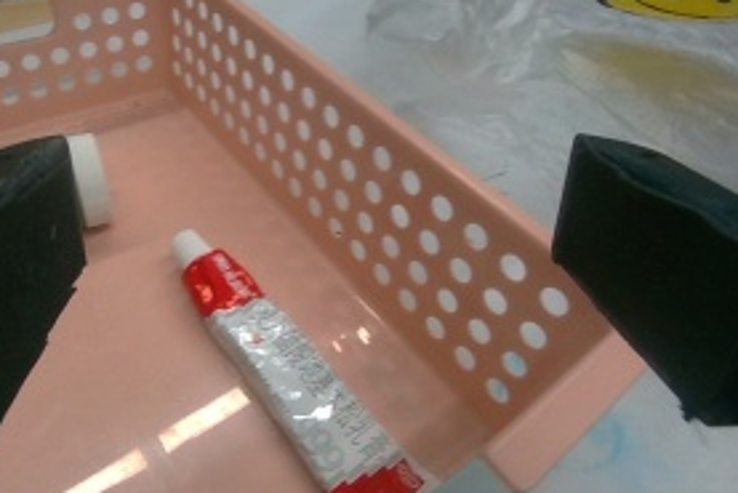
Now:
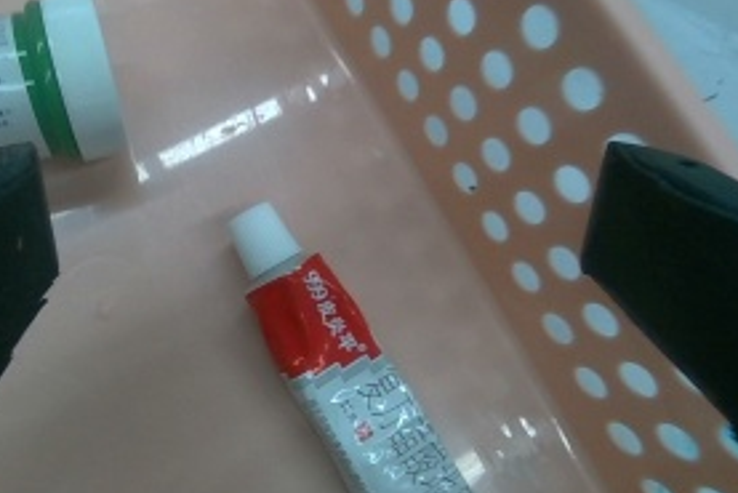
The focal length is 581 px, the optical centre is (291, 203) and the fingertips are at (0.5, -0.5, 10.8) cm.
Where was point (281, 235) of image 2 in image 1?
[200, 243]
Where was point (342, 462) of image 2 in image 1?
[242, 359]
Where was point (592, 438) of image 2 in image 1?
[412, 333]
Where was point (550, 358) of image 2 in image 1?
[379, 293]
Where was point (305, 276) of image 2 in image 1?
[214, 257]
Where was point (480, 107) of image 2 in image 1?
[330, 181]
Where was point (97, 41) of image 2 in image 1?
[95, 149]
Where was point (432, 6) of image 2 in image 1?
[299, 139]
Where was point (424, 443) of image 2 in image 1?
[298, 344]
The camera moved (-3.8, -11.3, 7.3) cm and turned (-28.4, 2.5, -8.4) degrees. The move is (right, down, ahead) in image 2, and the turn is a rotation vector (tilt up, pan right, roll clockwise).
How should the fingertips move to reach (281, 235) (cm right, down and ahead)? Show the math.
In image 1: (200, 243)
Lens distortion: small
With the camera's turn undone = (200, 243) rotated by (28.4, -2.5, 8.4) degrees = (180, -80)
Disparity in y = -80 - 235 = -315 px
Pixels from centre = -80 - 203 = -283 px
Depth = (focal length * move down - pixels from centre * move ahead) / disparity = (581 * (-11.3) - (-283) * 7.3) / (-315) = (-6565.3 - (-2065.9)) / (-315) = -4499.4 / (-315) = 14.3 cm
Right of the camera = (x - centre x) * depth / focal length = (281 - 291) * 14.3 / 581 = -0.2 cm
Down from the camera = (y - centre y) * depth / focal length = (235 - 203) * 14.3 / 581 = 0.8 cm
From the fingertips = (right, down, depth) - fingertips = (-0.2, 0.8, 14.3) - (0.5, -0.5, 10.8) = (-0.7, 1.3, 3.5) cm
Between the fingers? no
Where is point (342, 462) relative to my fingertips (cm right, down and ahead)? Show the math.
In image 1: (242, 359)
Lens distortion: small
With the camera's turn undone = (242, 359) rotated by (28.4, -2.5, 8.4) degrees = (215, 55)
Disparity in y = 55 - 462 = -407 px
Pixels from centre = 55 - 203 = -148 px
Depth = (focal length * move down - pixels from centre * move ahead) / disparity = (581 * (-11.3) - (-148) * 7.3) / (-407) = (-6565.3 - (-1080.4)) / (-407) = -5484.9 / (-407) = 13.5 cm
Right of the camera = (x - centre x) * depth / focal length = (342 - 291) * 13.5 / 581 = 1.2 cm
Down from the camera = (y - centre y) * depth / focal length = (462 - 203) * 13.5 / 581 = 6.0 cm
From the fingertips = (right, down, depth) - fingertips = (1.2, 6.0, 13.5) - (0.5, -0.5, 10.8) = (0.7, 6.5, 2.7) cm
Between the fingers? no
